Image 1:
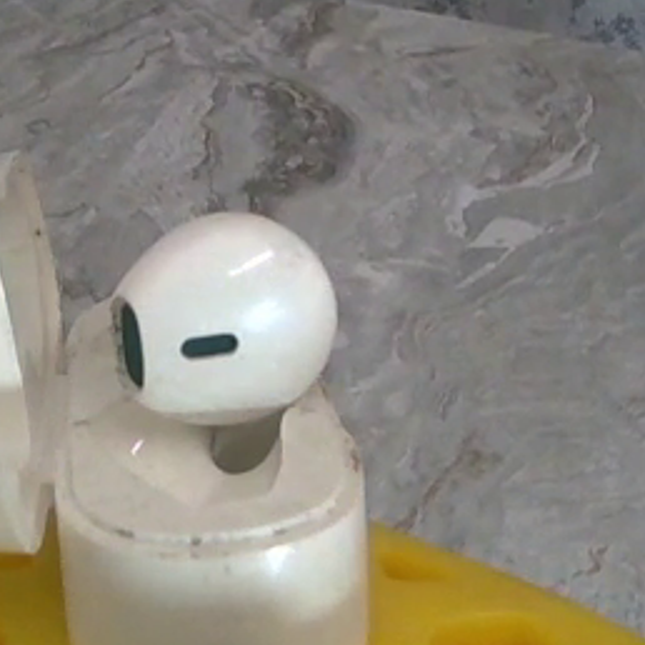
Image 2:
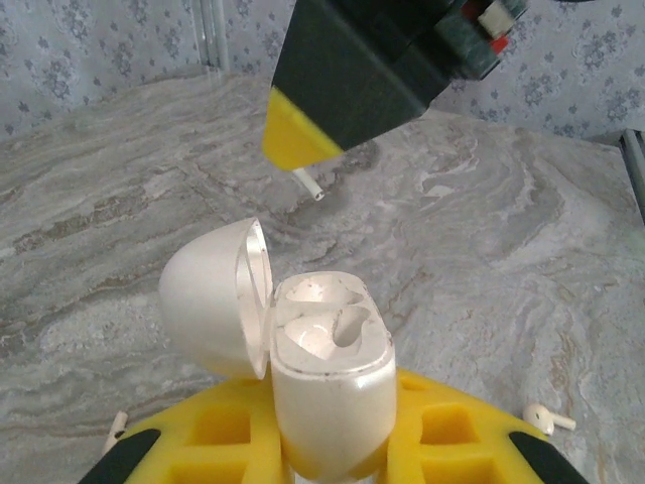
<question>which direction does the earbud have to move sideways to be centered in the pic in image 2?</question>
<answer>left</answer>
